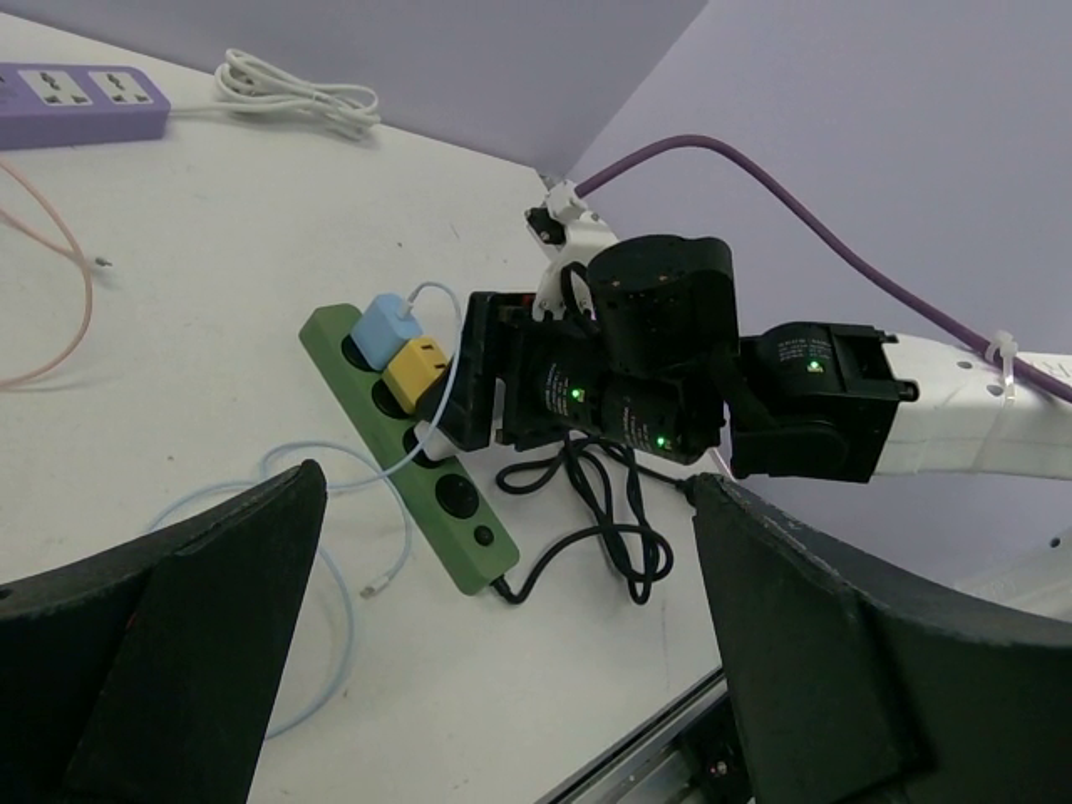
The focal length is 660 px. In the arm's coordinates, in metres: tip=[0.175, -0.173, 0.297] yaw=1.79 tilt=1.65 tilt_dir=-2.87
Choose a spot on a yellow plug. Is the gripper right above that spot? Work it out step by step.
Yellow plug: pixel (419, 364)
Spot straight below the gripper: (160, 774)
Offset right in the picture: about 0.057 m
Offset up in the picture: about 0.264 m
Picture right, in the arm's axes = (cos(yaw), sin(yaw)) = (cos(1.79), sin(1.79)) = (-0.217, 0.976)
Picture up, in the arm's axes = (-sin(yaw), cos(yaw)) = (-0.976, -0.217)
Move = offset right * picture right + offset up * picture up = 0.057 * (-0.217, 0.976) + 0.264 * (-0.976, -0.217) = (-0.270, -0.002) m
Target = tip + move = (0.175, -0.173) + (-0.270, -0.002) = (-0.095, -0.175) m
Length of the move = sqrt((-0.270)^2 + (-0.002)^2) = 0.270 m
Lined up (within 0.02 m)? 0.270 >= 0.02, so no
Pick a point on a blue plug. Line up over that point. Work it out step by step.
Blue plug: pixel (381, 334)
Spot straight below the gripper: (160, 774)
Offset right in the picture: about 0.027 m
Offset up in the picture: about 0.289 m
Picture right, in the arm's axes = (cos(yaw), sin(yaw)) = (cos(1.79), sin(1.79)) = (-0.217, 0.976)
Picture up, in the arm's axes = (-sin(yaw), cos(yaw)) = (-0.976, -0.217)
Move = offset right * picture right + offset up * picture up = 0.027 * (-0.217, 0.976) + 0.289 * (-0.976, -0.217) = (-0.288, -0.036) m
Target = tip + move = (0.175, -0.173) + (-0.288, -0.036) = (-0.113, -0.209) m
Length of the move = sqrt((-0.288)^2 + (-0.036)^2) = 0.290 m
Already lined up (within 0.02 m)? 0.290 >= 0.02, so no
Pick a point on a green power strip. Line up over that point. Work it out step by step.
Green power strip: pixel (474, 548)
Spot straight below the gripper: (160, 774)
Offset right in the picture: about 0.144 m
Offset up in the picture: about 0.167 m
Picture right, in the arm's axes = (cos(yaw), sin(yaw)) = (cos(1.79), sin(1.79)) = (-0.217, 0.976)
Picture up, in the arm's axes = (-sin(yaw), cos(yaw)) = (-0.976, -0.217)
Move = offset right * picture right + offset up * picture up = 0.144 * (-0.217, 0.976) + 0.167 * (-0.976, -0.217) = (-0.194, 0.104) m
Target = tip + move = (0.175, -0.173) + (-0.194, 0.104) = (-0.019, -0.069) m
Length of the move = sqrt((-0.194)^2 + 0.104^2) = 0.220 m
Already lined up (within 0.02 m)? 0.220 >= 0.02, so no
